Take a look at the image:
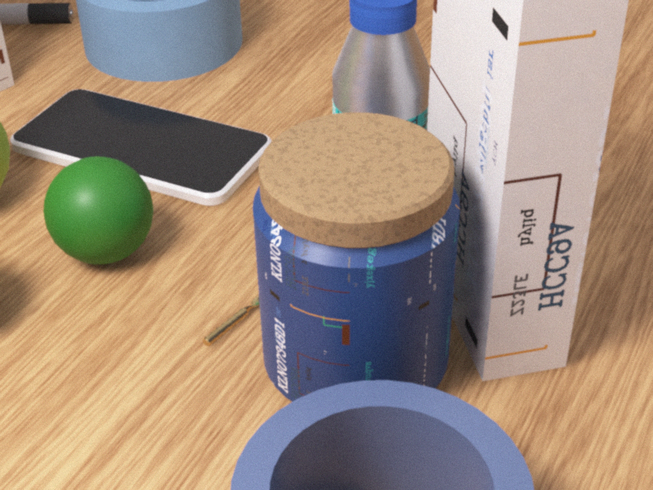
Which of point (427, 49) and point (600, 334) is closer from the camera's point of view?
point (600, 334)

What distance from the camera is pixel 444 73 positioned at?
1.483ft

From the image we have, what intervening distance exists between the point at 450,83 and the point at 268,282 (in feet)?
0.374

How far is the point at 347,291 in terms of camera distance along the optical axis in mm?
397

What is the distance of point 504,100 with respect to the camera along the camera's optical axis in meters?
0.386

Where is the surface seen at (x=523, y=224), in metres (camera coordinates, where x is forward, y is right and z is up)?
(0.414, 0.076, 0.008)

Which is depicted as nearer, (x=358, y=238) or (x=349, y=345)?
(x=358, y=238)

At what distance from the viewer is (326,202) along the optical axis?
38.9 cm

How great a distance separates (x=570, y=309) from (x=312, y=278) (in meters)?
0.120

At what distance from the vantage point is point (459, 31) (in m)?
0.423

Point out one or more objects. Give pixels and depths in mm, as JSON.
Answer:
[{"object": "battery", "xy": [36, 13], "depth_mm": 733}, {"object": "phone", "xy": [145, 144], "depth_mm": 604}]

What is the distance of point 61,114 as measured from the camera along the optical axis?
63.1 centimetres

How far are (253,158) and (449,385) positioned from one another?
0.193 m

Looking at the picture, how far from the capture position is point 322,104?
651 millimetres

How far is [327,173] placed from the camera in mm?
403

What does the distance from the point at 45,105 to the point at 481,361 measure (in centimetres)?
33.7

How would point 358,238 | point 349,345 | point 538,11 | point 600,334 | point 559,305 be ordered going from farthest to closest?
point 600,334 → point 559,305 → point 349,345 → point 358,238 → point 538,11

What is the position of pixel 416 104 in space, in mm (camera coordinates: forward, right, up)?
(486, 41, 64)
